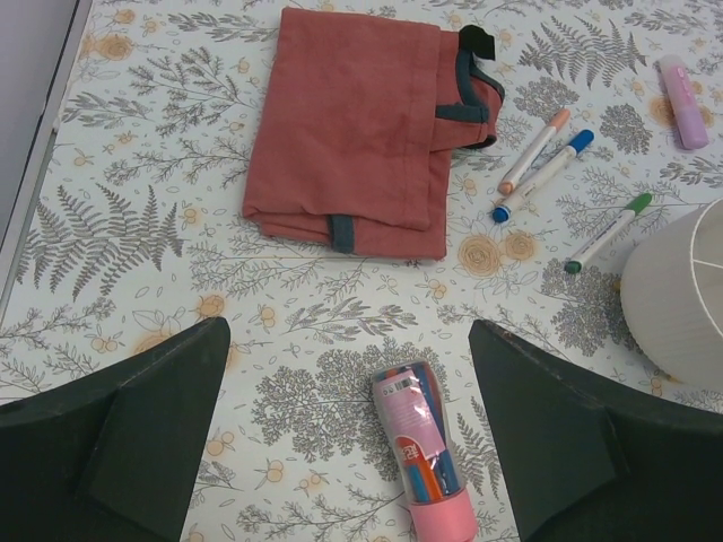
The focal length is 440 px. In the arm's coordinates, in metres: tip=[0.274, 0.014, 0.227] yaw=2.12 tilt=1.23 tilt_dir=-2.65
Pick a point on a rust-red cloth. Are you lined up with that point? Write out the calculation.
Rust-red cloth: pixel (375, 96)
Where the gripper would land if it went straight down: (312, 388)
Offset right in the picture ≈ 0.045 m
Offset up in the picture ≈ 0.249 m
Picture right, in the arm's axes = (cos(yaw), sin(yaw)) = (cos(2.12), sin(2.12)) = (-0.522, 0.853)
Picture up, in the arm's axes = (-sin(yaw), cos(yaw)) = (-0.853, -0.522)
Move = offset right · picture right + offset up · picture up = 0.045 · (-0.522, 0.853) + 0.249 · (-0.853, -0.522) = (-0.236, -0.092) m
Target = tip + move = (0.274, 0.014) + (-0.236, -0.092) = (0.038, -0.078) m
Distance to move = √((-0.236)² + (-0.092)²) = 0.253 m
Lined up (within 0.02 m)? 0.253 ≥ 0.02, so no
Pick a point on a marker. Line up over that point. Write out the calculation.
Marker: pixel (578, 260)
Where the gripper would land if it went straight down: (312, 388)
Offset right in the picture ≈ 0.233 m
Offset up in the picture ≈ 0.114 m
Picture right, in the arm's axes = (cos(yaw), sin(yaw)) = (cos(2.12), sin(2.12)) = (-0.522, 0.853)
Picture up, in the arm's axes = (-sin(yaw), cos(yaw)) = (-0.853, -0.522)
Move = offset right · picture right + offset up · picture up = 0.233 · (-0.522, 0.853) + 0.114 · (-0.853, -0.522) = (-0.219, 0.139) m
Target = tip + move = (0.274, 0.014) + (-0.219, 0.139) = (0.055, 0.153) m
Distance to move = √((-0.219)² + 0.139²) = 0.259 m
Lined up already (within 0.02 m)? 0.259 ≥ 0.02, so no
